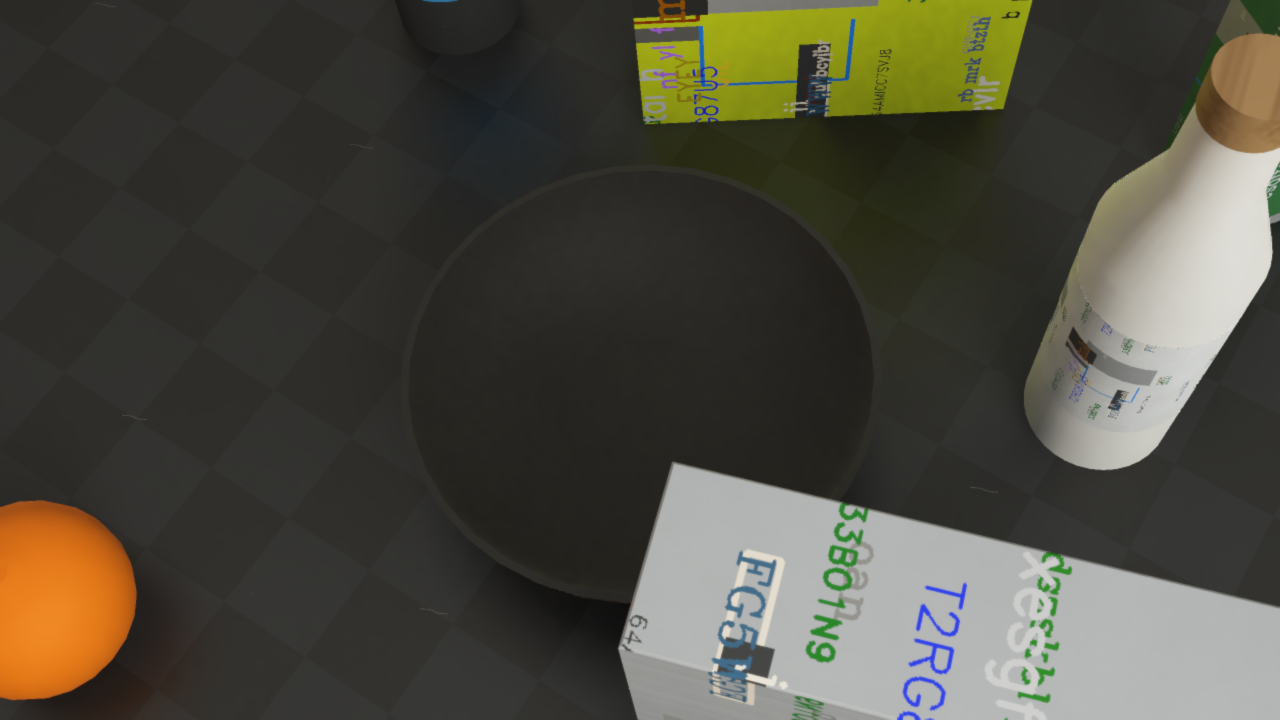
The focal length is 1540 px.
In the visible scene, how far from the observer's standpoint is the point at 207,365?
679 mm

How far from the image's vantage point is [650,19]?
649mm

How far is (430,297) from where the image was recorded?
24.60 inches

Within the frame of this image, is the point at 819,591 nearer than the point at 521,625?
Yes

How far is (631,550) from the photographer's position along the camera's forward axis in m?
0.619

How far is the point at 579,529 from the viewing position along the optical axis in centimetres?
62.7

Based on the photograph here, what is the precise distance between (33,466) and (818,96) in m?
0.383

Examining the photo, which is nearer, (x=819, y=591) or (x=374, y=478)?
(x=819, y=591)

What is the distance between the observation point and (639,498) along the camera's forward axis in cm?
63.6

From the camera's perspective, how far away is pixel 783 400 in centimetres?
64.5

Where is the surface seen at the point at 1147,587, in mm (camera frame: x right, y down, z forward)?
(133, 59, 402)

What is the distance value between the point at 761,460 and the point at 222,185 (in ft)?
0.940

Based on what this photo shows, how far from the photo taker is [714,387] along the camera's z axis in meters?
0.656

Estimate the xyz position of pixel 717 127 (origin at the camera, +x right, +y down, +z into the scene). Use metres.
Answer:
(0.036, -0.108, 0.717)

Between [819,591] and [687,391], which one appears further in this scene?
[687,391]

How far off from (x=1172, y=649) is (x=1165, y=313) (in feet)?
0.495

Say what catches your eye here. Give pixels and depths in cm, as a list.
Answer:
- bottle (1163, 272): 50.0 cm

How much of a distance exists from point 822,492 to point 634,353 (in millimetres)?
112
